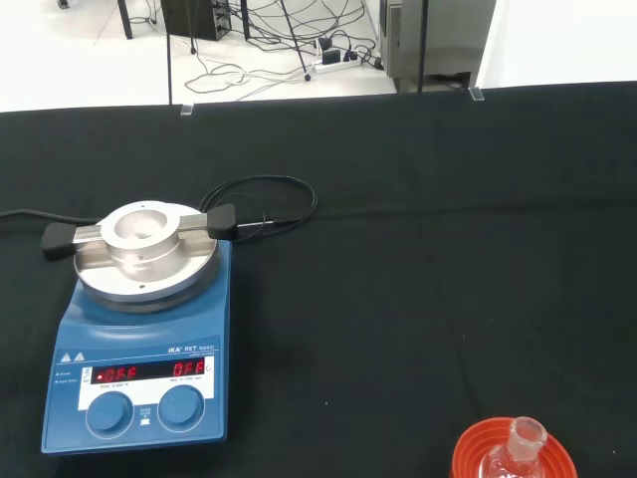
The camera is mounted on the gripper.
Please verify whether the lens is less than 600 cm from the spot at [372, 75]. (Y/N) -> Y
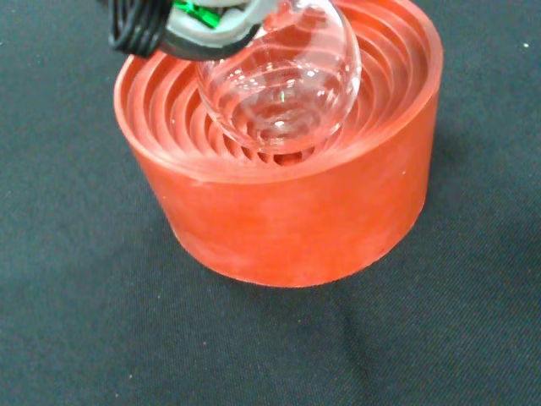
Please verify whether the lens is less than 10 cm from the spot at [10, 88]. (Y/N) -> N
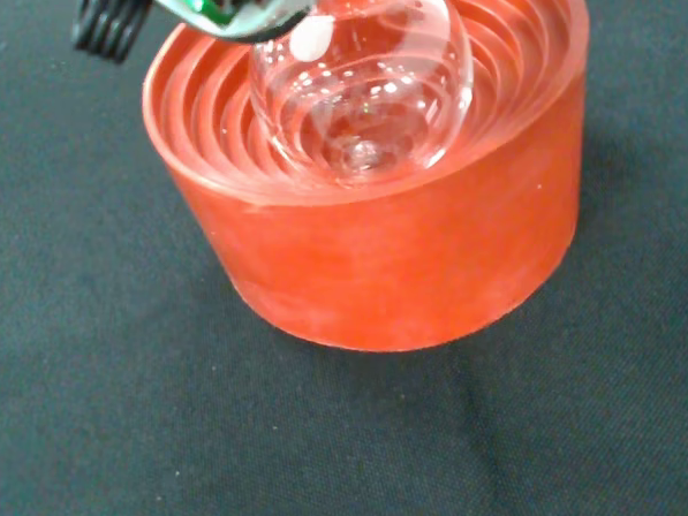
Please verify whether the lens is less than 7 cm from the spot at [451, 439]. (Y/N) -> N
